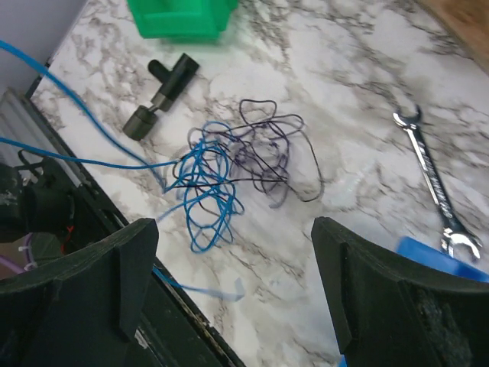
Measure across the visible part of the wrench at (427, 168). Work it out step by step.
Actual size ≈ 12.5 cm
Endpoints: (403, 115), (461, 244)
Size in pixels = √((461 - 403)² + (244 - 115)²) = 141 px
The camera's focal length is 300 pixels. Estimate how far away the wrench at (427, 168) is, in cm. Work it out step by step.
Distance from the camera = focal length × actual size / size in pixels = 300 × 12.5 / 141 = 26.6 cm
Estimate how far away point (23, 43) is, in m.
0.519
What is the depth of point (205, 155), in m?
0.366
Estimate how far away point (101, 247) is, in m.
0.101
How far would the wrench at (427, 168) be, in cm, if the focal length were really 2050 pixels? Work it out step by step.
Distance from the camera = focal length × actual size / size in pixels = 2050 × 12.5 / 141 = 181.7 cm
